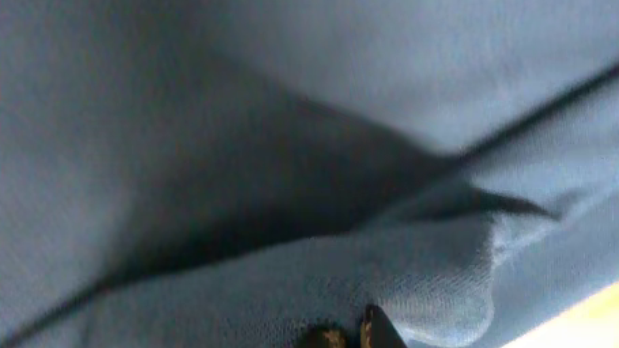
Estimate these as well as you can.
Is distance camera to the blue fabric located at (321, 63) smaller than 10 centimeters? nope
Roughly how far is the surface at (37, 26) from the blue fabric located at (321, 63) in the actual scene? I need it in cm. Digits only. 11.2
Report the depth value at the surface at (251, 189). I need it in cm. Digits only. 19.0
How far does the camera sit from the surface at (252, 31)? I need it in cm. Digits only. 18.3
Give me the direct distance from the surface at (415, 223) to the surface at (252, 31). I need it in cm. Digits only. 10.4
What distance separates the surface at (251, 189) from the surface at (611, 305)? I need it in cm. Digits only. 17.5
